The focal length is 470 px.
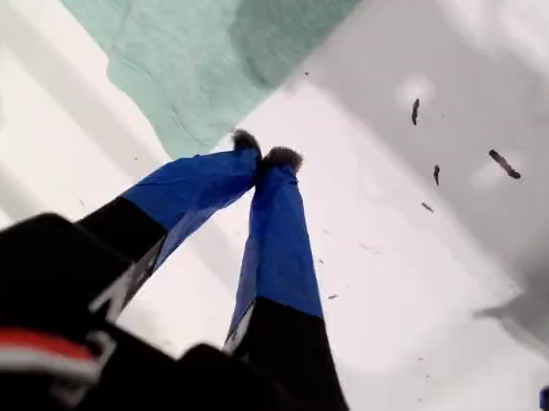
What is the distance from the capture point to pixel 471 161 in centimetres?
21.1

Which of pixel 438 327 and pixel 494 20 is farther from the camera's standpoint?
pixel 438 327

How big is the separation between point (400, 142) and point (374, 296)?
95 millimetres

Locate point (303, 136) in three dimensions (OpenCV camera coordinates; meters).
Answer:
(0.015, -0.035, 0.245)

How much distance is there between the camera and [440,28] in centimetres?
19.2

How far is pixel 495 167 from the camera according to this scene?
207 millimetres

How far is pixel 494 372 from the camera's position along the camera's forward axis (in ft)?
0.83

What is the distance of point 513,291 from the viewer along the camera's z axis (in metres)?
0.23

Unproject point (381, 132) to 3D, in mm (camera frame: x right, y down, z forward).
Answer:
(50, -34, 223)

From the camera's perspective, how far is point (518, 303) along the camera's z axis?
23.0cm

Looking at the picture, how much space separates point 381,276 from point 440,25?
0.430 ft

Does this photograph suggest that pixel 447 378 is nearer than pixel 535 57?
No

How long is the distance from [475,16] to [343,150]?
8.1 cm

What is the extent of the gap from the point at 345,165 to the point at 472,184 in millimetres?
59

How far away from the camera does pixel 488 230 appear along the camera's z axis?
22.2 cm

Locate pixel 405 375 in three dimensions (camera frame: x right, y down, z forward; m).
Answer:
(0.078, 0.102, 0.288)

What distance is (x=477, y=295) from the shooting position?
0.783ft

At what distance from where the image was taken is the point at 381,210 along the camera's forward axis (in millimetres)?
243

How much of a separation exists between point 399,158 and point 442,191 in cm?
2.5

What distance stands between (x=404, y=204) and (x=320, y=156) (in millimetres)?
48
